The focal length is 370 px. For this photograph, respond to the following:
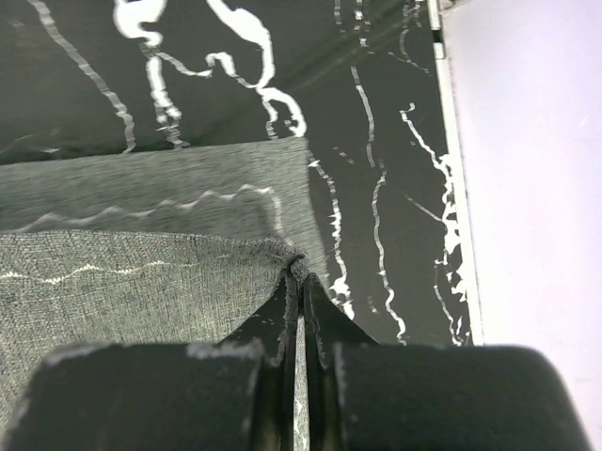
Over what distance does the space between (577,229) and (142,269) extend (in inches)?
9.85

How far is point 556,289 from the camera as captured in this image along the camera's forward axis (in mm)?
250

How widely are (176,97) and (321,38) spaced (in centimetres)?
8.0

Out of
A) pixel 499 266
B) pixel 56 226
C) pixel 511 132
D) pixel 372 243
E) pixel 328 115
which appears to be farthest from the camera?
pixel 499 266

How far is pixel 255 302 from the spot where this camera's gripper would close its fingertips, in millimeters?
30

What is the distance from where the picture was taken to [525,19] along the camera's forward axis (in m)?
0.221

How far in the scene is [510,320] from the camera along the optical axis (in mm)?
287

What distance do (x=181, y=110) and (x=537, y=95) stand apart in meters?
0.212

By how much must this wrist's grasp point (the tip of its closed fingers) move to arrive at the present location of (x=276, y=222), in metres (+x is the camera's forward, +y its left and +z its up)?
(0.035, 0.013, 0.023)

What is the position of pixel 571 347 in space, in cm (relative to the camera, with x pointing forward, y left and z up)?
(25.2, -18.4, -8.1)

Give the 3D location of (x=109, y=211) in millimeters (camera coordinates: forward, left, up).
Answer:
(152, 81, 7)

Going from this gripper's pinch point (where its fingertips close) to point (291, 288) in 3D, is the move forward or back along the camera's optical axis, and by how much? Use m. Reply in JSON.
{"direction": "back", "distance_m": 0.032}

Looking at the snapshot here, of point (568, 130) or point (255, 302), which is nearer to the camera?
point (255, 302)

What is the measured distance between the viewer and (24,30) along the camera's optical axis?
0.134m

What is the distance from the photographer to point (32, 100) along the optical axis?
5.39 inches

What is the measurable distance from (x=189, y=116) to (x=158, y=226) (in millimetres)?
50

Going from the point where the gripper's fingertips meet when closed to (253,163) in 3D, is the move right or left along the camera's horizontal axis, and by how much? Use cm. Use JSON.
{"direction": "left", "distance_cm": 2.3}

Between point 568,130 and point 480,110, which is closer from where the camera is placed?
point 568,130

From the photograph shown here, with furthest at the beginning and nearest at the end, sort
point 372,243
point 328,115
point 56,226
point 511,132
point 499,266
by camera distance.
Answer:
1. point 499,266
2. point 511,132
3. point 372,243
4. point 328,115
5. point 56,226

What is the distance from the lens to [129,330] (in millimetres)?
150

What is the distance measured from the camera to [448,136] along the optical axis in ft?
0.755

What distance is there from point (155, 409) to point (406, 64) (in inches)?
8.77

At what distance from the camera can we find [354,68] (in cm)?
19.6

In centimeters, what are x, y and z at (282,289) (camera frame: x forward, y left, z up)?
(11.6, 0.7, -1.9)

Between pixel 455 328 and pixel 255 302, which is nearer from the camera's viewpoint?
pixel 255 302

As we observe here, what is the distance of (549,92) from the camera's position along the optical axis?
0.220 m

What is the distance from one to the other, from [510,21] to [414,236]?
14.8 cm
